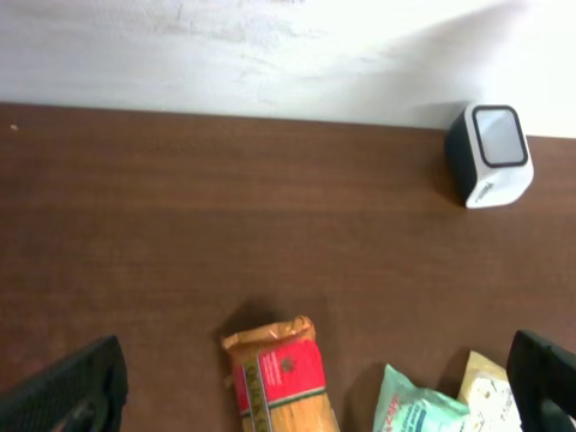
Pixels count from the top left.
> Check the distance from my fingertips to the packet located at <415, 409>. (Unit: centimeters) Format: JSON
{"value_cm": 31.2}
